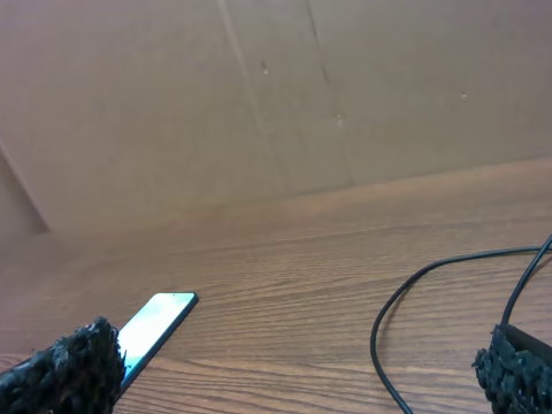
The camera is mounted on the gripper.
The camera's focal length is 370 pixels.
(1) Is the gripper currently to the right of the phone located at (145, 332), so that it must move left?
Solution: Yes
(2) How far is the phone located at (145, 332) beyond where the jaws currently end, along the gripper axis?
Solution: ~0.257 metres
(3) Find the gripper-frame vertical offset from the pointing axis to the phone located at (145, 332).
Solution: Down by 0.242 metres
